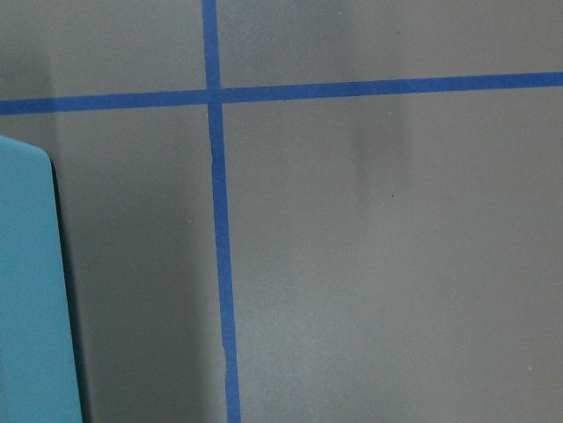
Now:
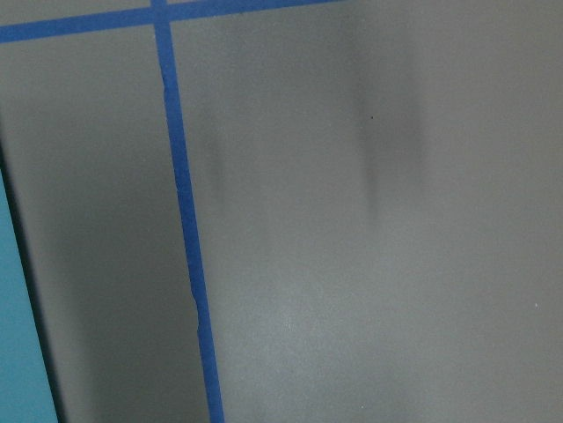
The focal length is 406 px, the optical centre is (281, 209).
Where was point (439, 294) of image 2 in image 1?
[445, 354]
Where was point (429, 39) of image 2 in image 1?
[444, 131]
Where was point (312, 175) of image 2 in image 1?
[337, 242]
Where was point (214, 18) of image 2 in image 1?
[260, 102]
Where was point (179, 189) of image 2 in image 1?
[218, 248]
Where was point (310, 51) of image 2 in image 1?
[342, 135]
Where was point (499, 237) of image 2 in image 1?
[499, 305]
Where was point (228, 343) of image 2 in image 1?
[252, 390]
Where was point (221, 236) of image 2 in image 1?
[252, 292]
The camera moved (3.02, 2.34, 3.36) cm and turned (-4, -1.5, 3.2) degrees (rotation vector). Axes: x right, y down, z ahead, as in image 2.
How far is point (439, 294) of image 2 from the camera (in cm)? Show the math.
In image 1: (445, 354)
Lens distortion: small
With the camera's turn undone = (445, 354) rotated by (4, 1.5, -3.2) degrees = (461, 315)
Parallax in x = 461 − 439 = 22 px
Pixels from centre = 461 − 281 = 180 px
Depth = (focal length × move right − pixels from centre × move ahead) / parallax = (406 × 3.02 − 180 × 3.36) / 22 = (1226.12 − 604.8) / 22 = 621.32 / 22 = 28.2 cm
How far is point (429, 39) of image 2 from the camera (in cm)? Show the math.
In image 1: (444, 131)
Lens distortion: small
With the camera's turn undone = (444, 131) rotated by (4, 1.5, -3.2) degrees = (454, 91)
Parallax in y = 91 − 39 = 52 px
Pixels from centre = 91 − 209 = -118 px
Depth = (focal length × move down − pixels from centre × move ahead) / parallax = (406 × 2.34 − (-118) × 3.36) / 52 = (950.04 − (-396.48)) / 52 = 1346.52 / 52 = 25.9 cm
